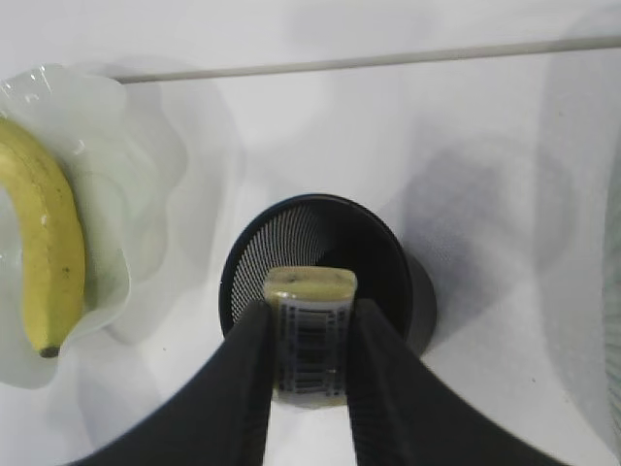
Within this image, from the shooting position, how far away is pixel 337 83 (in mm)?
319

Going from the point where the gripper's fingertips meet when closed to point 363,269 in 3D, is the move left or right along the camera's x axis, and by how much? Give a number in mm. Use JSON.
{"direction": "right", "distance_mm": 31}

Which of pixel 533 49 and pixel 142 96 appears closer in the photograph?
pixel 533 49

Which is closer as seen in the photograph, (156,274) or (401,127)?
(401,127)

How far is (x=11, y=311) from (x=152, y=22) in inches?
9.81

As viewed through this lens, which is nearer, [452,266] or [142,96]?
[452,266]

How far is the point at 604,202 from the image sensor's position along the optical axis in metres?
0.248

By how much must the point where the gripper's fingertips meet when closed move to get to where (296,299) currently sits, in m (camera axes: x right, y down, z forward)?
(-0.002, -0.006, -0.012)

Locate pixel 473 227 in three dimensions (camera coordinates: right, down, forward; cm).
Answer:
(9.1, 0.7, 26.9)

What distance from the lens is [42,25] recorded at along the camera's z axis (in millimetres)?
445

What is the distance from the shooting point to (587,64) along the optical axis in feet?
0.867

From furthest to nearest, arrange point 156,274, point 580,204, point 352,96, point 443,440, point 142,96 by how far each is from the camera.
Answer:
point 142,96 > point 156,274 > point 352,96 > point 580,204 > point 443,440

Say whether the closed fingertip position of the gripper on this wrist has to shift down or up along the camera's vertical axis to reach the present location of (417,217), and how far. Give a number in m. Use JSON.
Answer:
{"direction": "up", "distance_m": 0.023}

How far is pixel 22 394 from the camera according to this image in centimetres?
36.3

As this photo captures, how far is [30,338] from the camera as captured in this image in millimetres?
308

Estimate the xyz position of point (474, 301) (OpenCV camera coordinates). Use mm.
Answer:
(89, 47, 261)

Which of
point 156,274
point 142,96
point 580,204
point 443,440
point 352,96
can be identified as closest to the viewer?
point 443,440

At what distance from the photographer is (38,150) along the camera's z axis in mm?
367

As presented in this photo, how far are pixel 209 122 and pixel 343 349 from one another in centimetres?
27.4

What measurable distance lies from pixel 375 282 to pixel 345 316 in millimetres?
165

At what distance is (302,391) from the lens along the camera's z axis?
0.115 metres

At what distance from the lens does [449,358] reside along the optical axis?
0.853ft

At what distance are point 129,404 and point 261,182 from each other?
0.176 m

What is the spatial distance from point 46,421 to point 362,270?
0.864 ft

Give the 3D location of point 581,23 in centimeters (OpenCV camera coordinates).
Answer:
(15.2, -10.8, 27.1)

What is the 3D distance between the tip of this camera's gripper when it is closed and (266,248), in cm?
10.5

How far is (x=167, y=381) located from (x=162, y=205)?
0.404 ft
